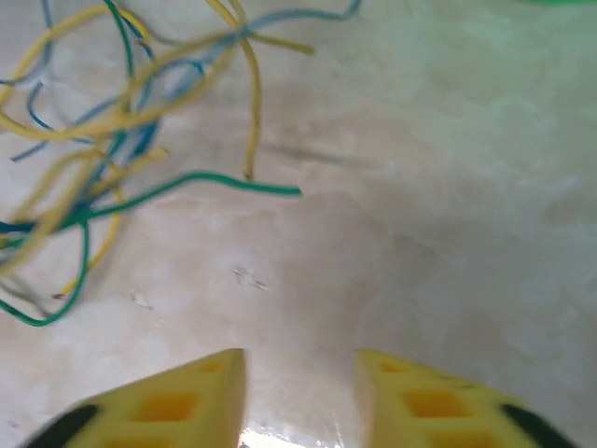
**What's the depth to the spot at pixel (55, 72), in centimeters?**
19.6 centimeters or so.

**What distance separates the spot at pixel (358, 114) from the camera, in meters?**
About 0.160 meters.

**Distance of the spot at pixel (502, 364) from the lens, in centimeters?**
13.6 centimeters, roughly.

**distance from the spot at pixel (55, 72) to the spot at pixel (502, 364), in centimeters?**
Looks like 25.4 centimeters.

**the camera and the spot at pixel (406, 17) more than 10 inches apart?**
no

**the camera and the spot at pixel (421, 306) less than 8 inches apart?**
yes

